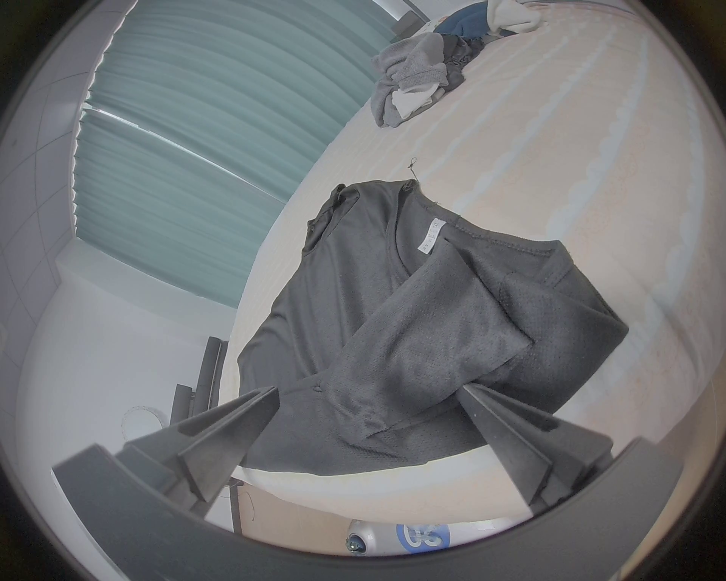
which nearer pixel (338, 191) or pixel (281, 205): pixel (338, 191)
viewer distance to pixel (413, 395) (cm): 10.8
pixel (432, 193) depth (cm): 18.4
